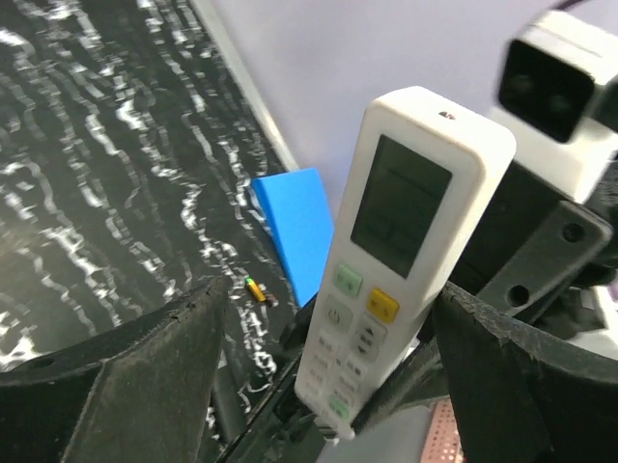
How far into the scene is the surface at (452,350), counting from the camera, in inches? 4.7
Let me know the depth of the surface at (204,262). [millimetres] 578
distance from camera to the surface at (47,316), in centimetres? 42.3
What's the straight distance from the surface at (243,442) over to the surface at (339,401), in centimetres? 43.8
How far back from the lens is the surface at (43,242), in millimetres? 439
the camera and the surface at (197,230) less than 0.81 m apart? yes
